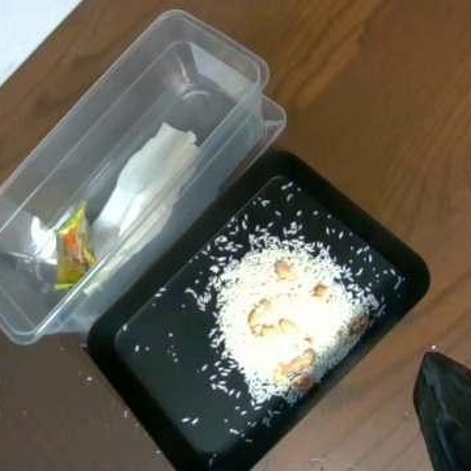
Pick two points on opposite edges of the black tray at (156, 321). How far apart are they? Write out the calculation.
Physical size ≈ 28.6 cm
Edges: (143, 426), (359, 209)
Apparent size = √((359 - 143)² + (426 - 209)²) = 306 px
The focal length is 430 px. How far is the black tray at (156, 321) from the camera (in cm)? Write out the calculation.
Distance = focal length · physical size / apparent size = 430 · 28.6 / 306 = 40.2 cm
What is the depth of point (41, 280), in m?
0.468
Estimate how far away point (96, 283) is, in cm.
36.8
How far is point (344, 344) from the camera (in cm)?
37.8
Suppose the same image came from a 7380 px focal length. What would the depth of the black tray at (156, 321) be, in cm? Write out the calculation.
Distance = focal length · physical size / apparent size = 7380 · 28.6 / 306 = 689.8 cm
